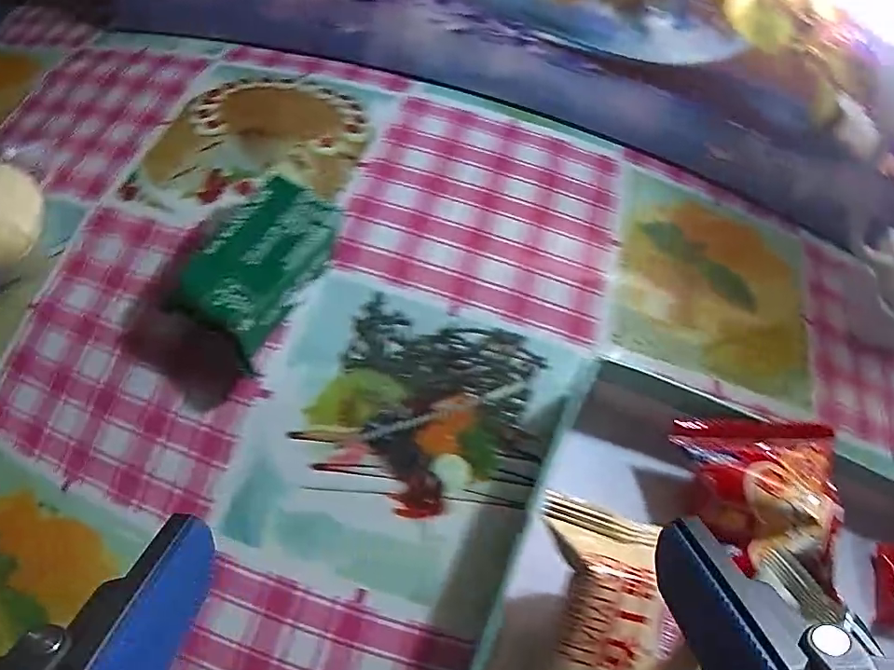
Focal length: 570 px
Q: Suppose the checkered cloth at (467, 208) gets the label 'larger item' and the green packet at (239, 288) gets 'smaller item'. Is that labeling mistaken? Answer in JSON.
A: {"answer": "no"}
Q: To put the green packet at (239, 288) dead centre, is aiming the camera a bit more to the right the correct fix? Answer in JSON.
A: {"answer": "no"}
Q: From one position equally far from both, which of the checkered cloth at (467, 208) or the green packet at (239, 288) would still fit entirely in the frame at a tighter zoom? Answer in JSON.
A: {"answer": "the green packet"}
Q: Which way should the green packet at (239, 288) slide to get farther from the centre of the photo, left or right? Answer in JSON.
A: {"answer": "left"}
